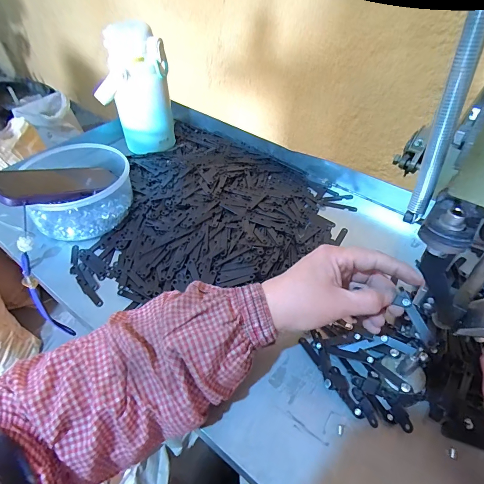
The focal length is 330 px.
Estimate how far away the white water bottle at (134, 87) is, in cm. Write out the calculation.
Opposite edges: (125, 20), (140, 154)
True size ≈ 22.3 cm
Size in pixels = sqrt((140 - 125)^2 + (154 - 20)^2) = 135 px
Depth = focal length * true size / size in pixels = 330 * 22.3 / 135 = 54.5 cm
